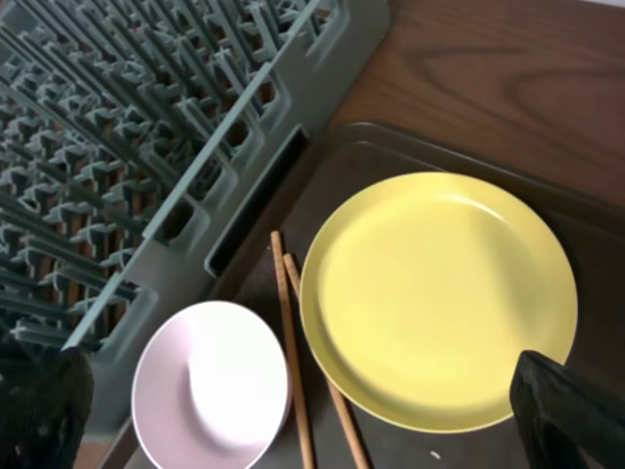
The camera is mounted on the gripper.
Determine whether the yellow plate near (438, 291) is positioned to the right of the gripper in the frame.
A) No B) Yes

B

How far is the bowl near (211, 394) laterally from where the fingertips are?
A) 7 cm right B) 7 cm left

B

How far in front of the end effector tip, along its axis, is the yellow plate near (438, 291)?
A) 10 cm B) 40 cm C) 83 cm D) 20 cm

D

Should the gripper go up or down in the onboard camera view so it's aimed squarely at the bowl near (211, 394)?
A) down B) up

A

Still short of the bowl near (211, 394) after the jaws advance 10 cm straight ahead?
A) No B) Yes

B

